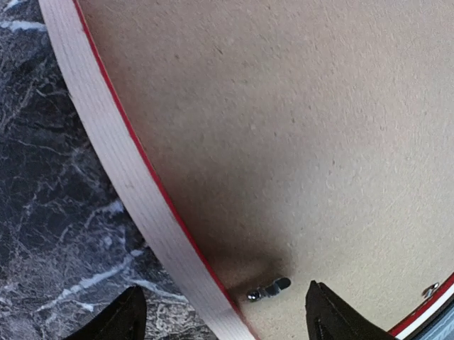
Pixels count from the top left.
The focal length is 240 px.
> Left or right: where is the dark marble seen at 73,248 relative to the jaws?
left
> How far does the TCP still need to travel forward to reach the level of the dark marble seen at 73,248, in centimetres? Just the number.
1.9
